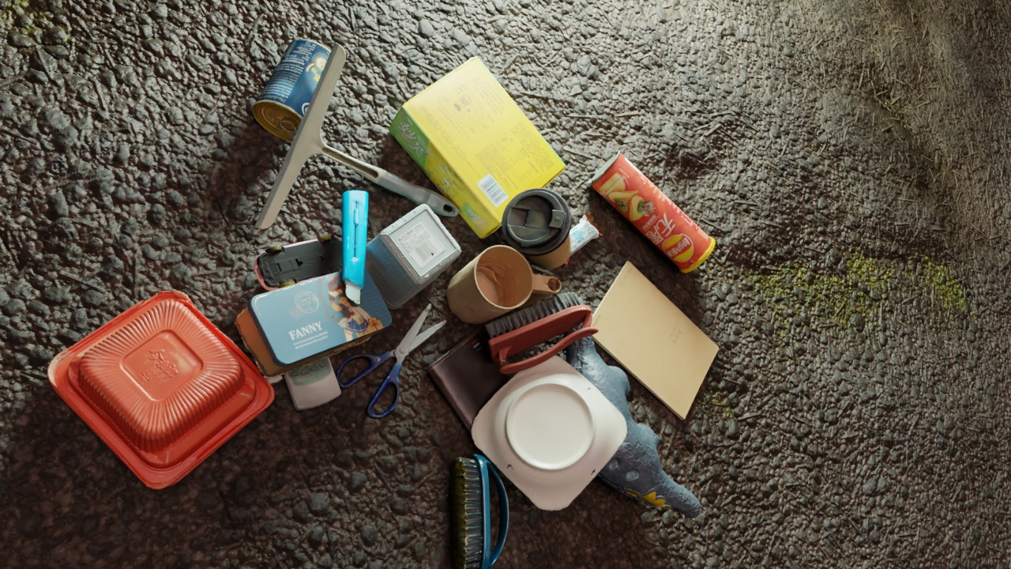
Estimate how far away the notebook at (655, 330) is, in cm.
111.4
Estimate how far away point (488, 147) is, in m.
0.995
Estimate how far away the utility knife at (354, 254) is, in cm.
88.2
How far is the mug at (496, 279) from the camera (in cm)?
96.5
